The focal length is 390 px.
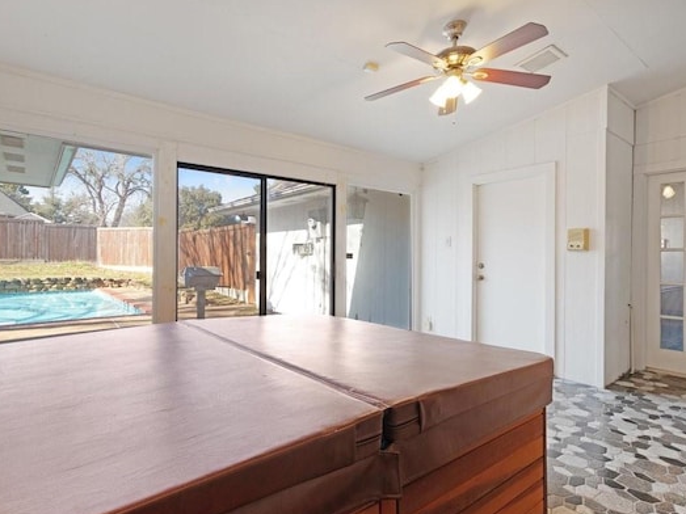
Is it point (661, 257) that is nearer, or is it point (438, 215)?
point (661, 257)

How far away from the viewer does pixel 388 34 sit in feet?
8.49

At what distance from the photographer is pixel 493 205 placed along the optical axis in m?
4.46

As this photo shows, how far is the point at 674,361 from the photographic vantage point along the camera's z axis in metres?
3.95

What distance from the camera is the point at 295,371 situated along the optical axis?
1.06 metres

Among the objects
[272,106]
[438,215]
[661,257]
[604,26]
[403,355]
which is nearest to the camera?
[403,355]

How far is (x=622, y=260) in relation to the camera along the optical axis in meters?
3.84

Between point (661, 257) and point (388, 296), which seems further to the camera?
point (388, 296)

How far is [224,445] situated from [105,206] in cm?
299

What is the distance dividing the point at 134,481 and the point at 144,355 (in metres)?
0.79

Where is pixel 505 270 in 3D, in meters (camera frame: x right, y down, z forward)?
(1.75, 0.15, 4.36)

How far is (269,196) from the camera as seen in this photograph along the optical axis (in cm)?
395

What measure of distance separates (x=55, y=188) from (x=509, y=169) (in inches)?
165

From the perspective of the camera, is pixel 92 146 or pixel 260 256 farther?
pixel 260 256

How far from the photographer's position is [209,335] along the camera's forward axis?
5.09ft

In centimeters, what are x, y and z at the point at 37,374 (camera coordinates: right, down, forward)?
(-81, 31, 100)

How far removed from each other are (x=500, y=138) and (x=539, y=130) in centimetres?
43

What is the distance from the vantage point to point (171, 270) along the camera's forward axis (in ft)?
10.5

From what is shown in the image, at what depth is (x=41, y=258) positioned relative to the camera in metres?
2.77

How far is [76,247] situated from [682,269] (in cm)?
536

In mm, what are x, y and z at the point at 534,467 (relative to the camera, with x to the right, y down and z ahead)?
(588, 650, 1251)

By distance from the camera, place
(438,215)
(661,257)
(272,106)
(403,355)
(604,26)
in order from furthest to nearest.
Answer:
(438,215) > (661,257) > (272,106) > (604,26) > (403,355)

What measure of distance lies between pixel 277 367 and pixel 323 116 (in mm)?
3043
